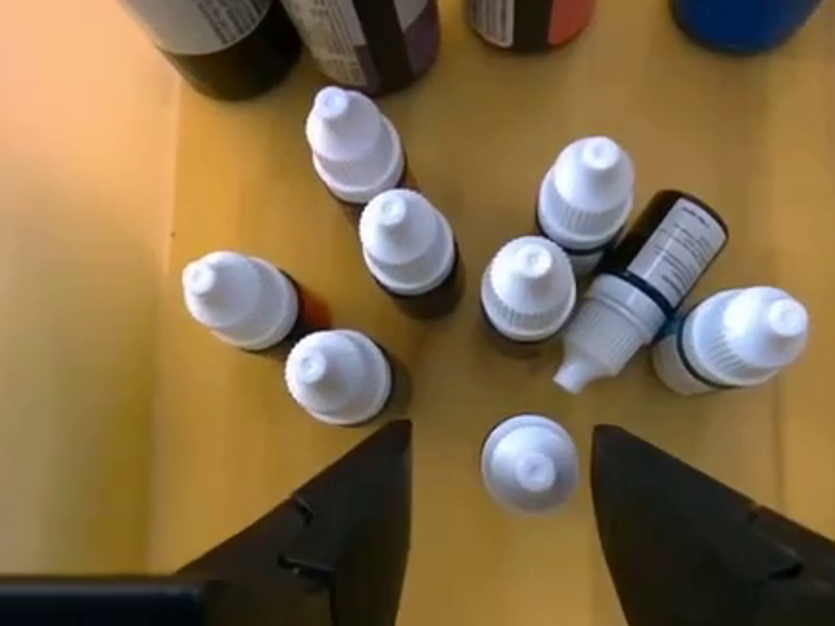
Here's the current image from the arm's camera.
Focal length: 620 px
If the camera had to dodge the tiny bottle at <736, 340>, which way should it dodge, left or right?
left
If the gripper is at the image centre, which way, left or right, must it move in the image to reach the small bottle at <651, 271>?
right
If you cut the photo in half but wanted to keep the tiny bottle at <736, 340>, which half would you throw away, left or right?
left
